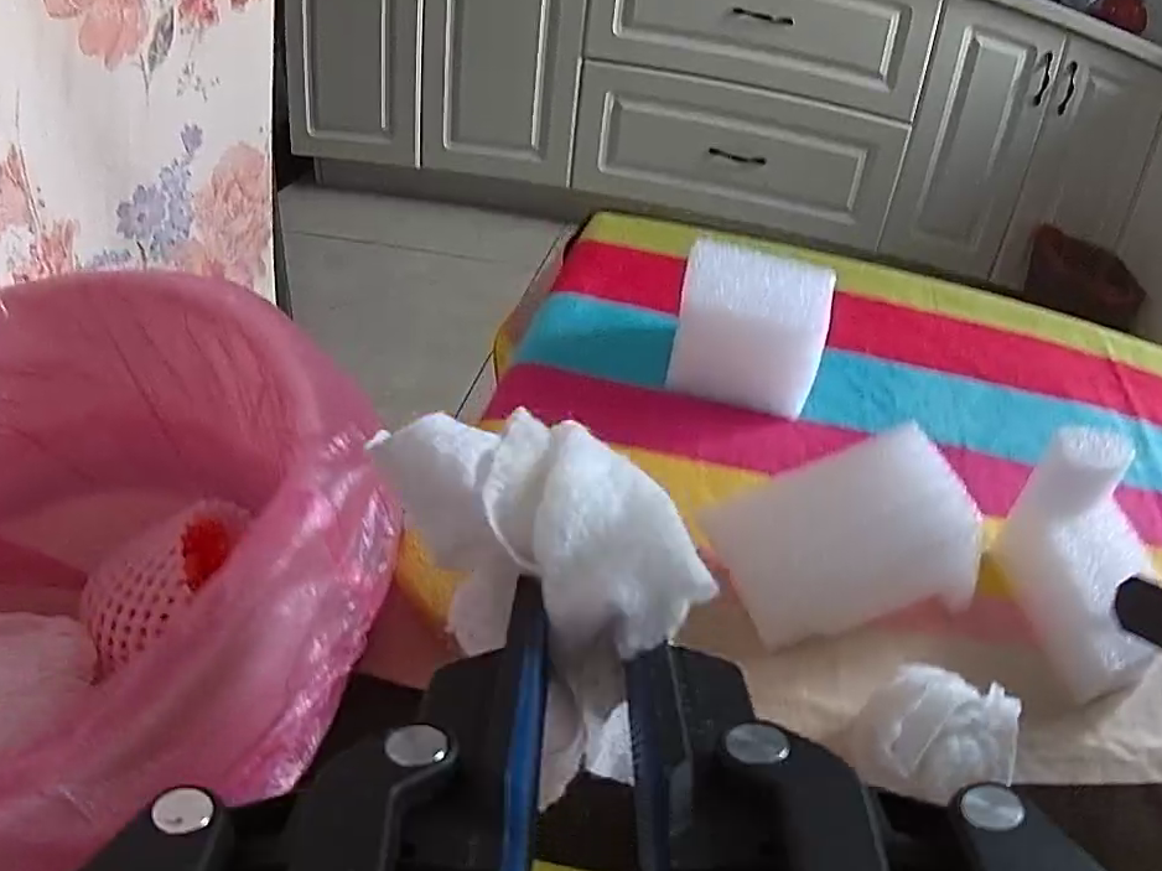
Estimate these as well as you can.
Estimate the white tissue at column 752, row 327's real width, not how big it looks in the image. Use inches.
Around 2.5 in across.
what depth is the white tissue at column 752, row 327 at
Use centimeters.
About 32.0 cm from the camera.
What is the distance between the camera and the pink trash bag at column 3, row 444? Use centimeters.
26.9 cm, roughly.
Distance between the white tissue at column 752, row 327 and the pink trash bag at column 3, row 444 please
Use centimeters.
I get 33.9 cm.
